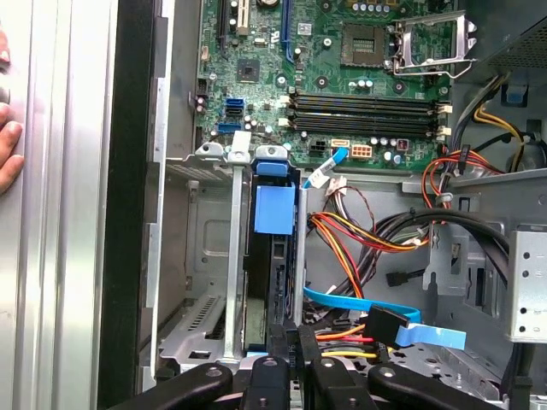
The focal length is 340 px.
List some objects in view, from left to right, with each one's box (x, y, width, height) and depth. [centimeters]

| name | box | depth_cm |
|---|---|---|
| silver metal bracket | [160, 294, 66, 78] | 21.0 |
| silver metal bracket | [195, 142, 29, 18] | 18.5 |
| green motherboard | [196, 0, 257, 171] | 32.8 |
| silver metal bracket | [227, 131, 24, 34] | 18.8 |
| silver metal bracket | [255, 145, 34, 16] | 18.5 |
| blue flat cable | [303, 148, 46, 41] | 28.0 |
| blue flat cable | [304, 287, 117, 36] | 16.5 |
| multicolored wire bundle | [309, 187, 117, 111] | 33.6 |
| multicolored wire bundle | [316, 325, 62, 34] | 17.0 |
| black cable connector | [364, 305, 45, 43] | 14.2 |
| black cable connector | [385, 272, 24, 15] | 34.1 |
| silver metal bracket | [392, 10, 85, 69] | 32.4 |
| multicolored wire bundle | [421, 150, 82, 58] | 29.0 |
| silver metal bracket | [422, 223, 46, 73] | 28.6 |
| black cable connector | [457, 144, 14, 31] | 28.9 |
| multicolored wire bundle | [473, 103, 53, 70] | 29.8 |
| silver metal bracket | [505, 226, 42, 117] | 18.2 |

